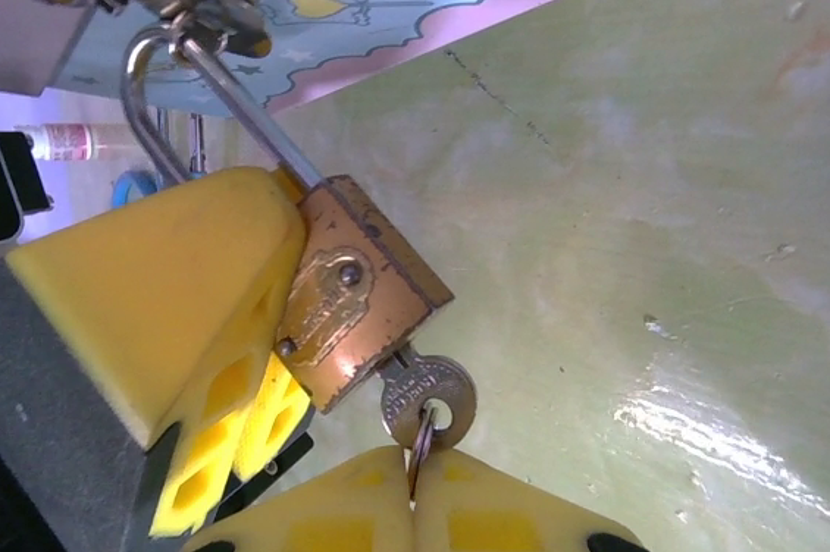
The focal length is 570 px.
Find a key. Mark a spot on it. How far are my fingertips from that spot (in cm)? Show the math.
Where the fingertips would meet: pixel (410, 474), depth ~ 9.3 cm
Key: pixel (419, 380), depth ~ 8.7 cm
Ahead = object depth - fingertip depth = 8.7 - 9.3 = -0.6 cm
Right of the fingertips ~ 0.1 cm
Down from the fingertips ~ -1.7 cm
Straight-line distance = sqrt(ahead**2 + right**2 + down**2) = sqrt((-0.6)**2 + 0.1**2 + (-1.7)**2) = 1.8 cm
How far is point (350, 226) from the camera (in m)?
0.082
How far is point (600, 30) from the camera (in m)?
0.108
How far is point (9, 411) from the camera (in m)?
0.088
